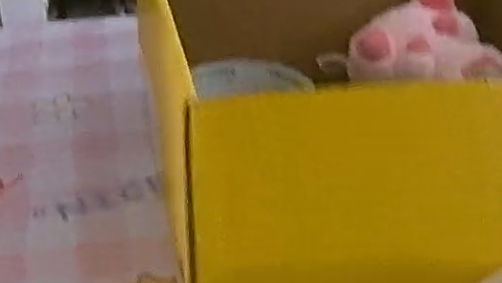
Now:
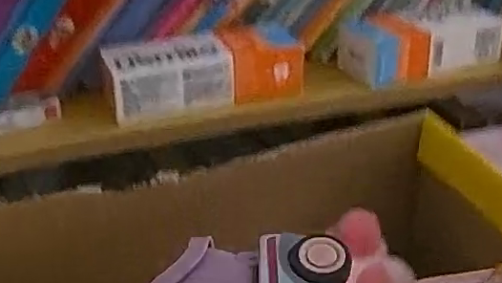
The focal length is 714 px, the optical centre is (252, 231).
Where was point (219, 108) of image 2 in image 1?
out of view
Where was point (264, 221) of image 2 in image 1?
out of view
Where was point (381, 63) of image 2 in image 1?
out of view
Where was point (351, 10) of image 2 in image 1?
out of view
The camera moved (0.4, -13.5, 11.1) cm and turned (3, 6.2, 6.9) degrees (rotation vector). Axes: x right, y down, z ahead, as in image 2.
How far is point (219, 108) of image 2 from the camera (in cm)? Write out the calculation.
Same point in image 1: out of view, so can't triangulate
Depth ~ 51.5 cm
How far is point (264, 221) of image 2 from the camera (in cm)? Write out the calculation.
Same point in image 1: out of view, so can't triangulate
Depth ~ 32.9 cm
